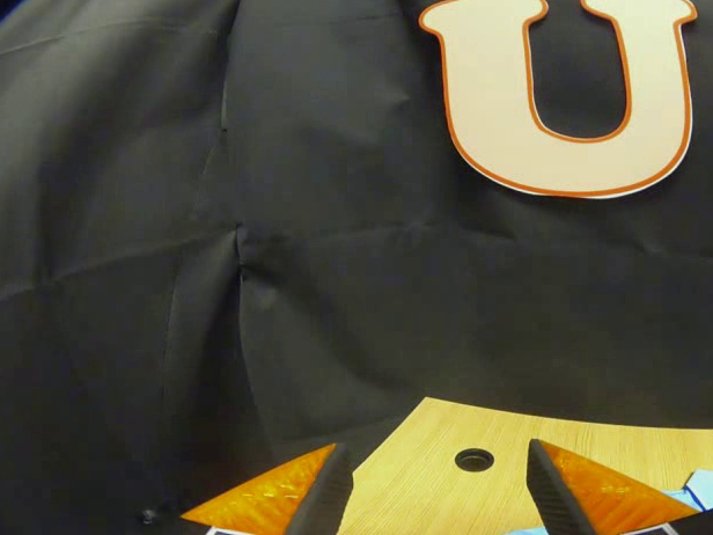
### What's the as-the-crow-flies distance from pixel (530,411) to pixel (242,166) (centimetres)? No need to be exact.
62 centimetres.

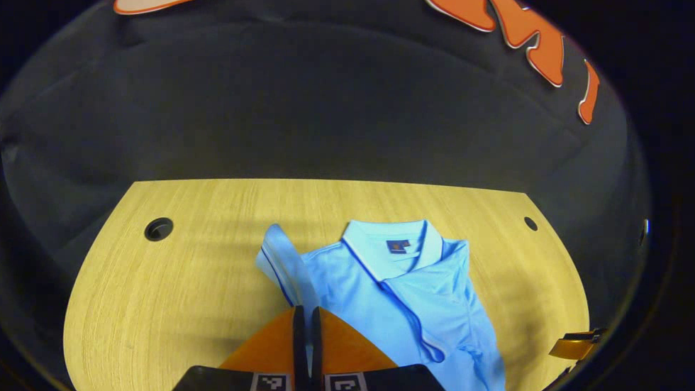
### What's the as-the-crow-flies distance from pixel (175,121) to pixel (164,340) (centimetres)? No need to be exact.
35 centimetres.

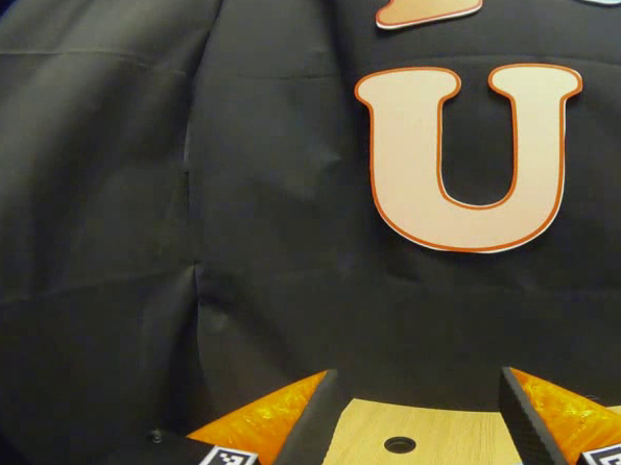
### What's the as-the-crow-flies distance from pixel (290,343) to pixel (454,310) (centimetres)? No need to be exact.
31 centimetres.

